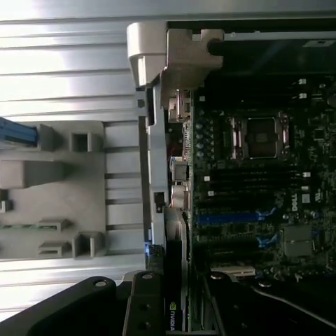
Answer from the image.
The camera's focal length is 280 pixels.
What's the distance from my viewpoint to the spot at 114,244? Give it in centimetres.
Looks like 42.5 cm.
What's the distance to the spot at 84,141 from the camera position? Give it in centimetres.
Roughly 38.8 cm.
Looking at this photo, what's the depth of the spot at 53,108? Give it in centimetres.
Close to 41.9 cm.
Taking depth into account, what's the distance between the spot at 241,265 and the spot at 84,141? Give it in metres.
~0.293 m
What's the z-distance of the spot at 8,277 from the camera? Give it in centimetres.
41.9 cm or so.
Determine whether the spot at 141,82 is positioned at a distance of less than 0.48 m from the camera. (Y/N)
Y
